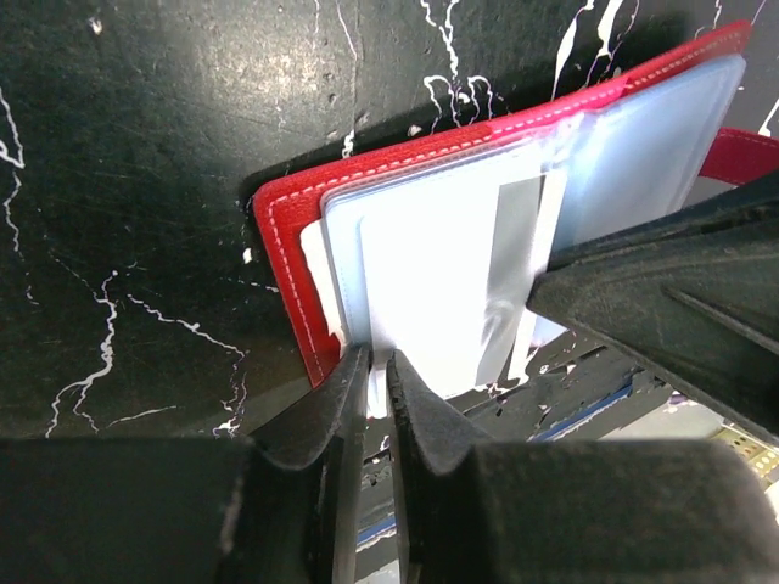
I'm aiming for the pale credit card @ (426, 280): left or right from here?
right
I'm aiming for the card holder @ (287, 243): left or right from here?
left
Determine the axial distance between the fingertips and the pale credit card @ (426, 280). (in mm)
5
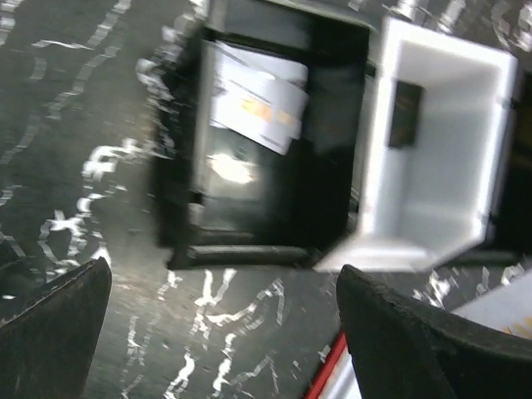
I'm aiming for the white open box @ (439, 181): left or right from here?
right
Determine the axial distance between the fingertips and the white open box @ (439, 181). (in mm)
160
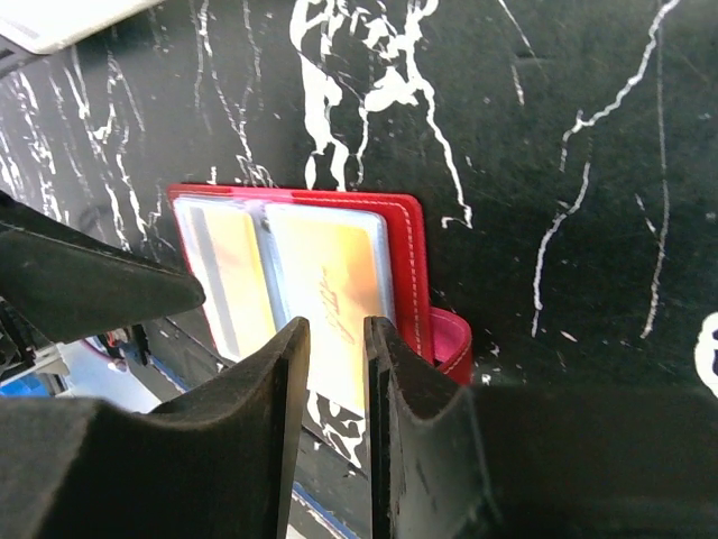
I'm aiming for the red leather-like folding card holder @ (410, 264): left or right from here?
right
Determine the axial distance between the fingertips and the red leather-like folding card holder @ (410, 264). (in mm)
13
